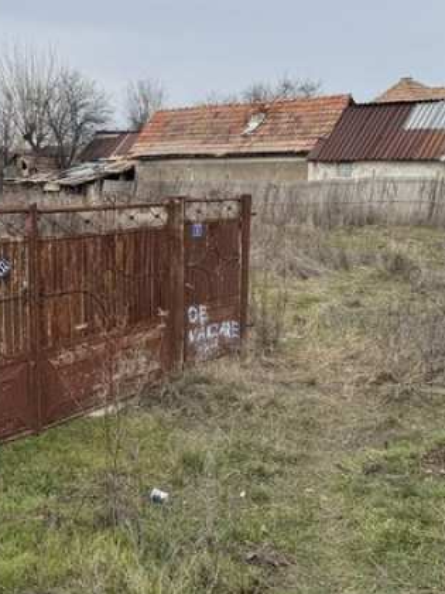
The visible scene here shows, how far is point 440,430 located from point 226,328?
8.94 feet

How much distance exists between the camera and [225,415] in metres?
6.17

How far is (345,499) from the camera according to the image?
464 cm

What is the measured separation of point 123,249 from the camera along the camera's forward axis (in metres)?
6.24

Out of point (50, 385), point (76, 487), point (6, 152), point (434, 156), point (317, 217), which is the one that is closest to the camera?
point (76, 487)

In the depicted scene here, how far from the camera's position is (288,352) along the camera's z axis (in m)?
8.16

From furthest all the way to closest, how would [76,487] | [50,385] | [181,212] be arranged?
[181,212] → [50,385] → [76,487]

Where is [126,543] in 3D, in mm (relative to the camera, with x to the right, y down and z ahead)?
(-528, 1339, 3863)

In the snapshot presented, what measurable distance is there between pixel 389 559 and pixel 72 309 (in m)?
3.04

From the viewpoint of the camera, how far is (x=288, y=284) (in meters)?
12.3

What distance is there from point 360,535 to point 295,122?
26196 mm

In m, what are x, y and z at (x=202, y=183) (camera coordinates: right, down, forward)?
(-0.77, -4.31, 26.54)

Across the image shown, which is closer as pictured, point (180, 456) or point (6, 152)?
point (180, 456)

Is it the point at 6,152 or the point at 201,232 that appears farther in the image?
the point at 6,152

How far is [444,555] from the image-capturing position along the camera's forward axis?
154 inches

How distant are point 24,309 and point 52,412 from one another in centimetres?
94

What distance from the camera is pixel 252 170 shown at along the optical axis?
95.1 ft

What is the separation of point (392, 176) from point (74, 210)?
22.1 m

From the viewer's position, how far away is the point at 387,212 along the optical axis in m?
22.0

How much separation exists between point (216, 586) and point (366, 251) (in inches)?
501

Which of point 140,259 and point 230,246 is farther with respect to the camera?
point 230,246

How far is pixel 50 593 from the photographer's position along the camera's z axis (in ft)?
10.9

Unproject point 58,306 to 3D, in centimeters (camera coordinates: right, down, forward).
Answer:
(-131, 7, 553)
